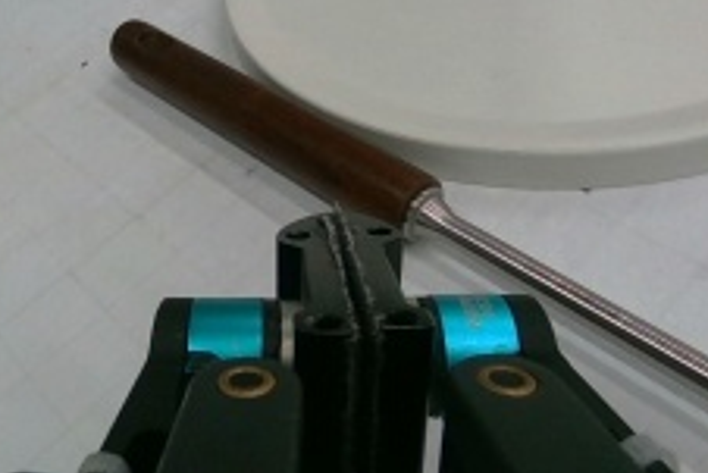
The brown handle less wide than 2 inches? Reply YES or NO.
Answer: YES
